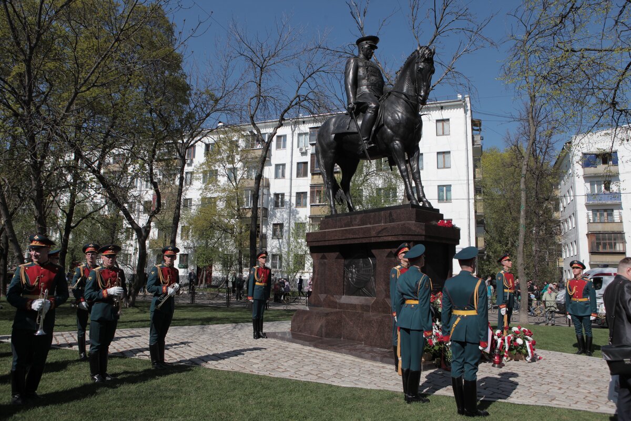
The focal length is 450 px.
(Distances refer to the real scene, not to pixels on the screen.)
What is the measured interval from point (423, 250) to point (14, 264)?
53.1 metres

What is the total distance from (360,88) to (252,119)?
41.6ft

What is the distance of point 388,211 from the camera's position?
935 cm

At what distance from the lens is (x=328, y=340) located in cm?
960

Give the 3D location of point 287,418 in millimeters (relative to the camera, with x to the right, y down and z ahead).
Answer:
(-314, 2366, 5117)

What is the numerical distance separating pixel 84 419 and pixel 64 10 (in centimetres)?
1107

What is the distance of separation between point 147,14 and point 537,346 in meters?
12.8

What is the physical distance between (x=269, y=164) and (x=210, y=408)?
42.9m

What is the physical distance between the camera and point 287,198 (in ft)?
152

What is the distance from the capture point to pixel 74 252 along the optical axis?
49.7m

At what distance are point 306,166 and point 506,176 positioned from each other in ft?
63.8

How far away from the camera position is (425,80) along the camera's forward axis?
31.6 ft

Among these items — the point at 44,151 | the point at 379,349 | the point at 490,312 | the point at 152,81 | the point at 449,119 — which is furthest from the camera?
the point at 449,119

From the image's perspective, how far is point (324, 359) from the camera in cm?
838

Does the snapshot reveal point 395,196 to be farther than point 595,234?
No

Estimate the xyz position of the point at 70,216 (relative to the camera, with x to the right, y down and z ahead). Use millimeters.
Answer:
(-11666, 263, 21438)

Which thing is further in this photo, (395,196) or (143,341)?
(395,196)

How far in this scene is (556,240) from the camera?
1853 inches

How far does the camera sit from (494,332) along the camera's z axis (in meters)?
9.85

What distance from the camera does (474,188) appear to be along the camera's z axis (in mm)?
41281

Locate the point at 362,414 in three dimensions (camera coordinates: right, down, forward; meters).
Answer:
(0.55, 2.40, 5.28)

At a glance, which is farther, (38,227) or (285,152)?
(285,152)

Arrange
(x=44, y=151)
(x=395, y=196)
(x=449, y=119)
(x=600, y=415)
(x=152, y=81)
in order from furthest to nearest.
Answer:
(x=449, y=119) > (x=395, y=196) > (x=152, y=81) > (x=44, y=151) > (x=600, y=415)
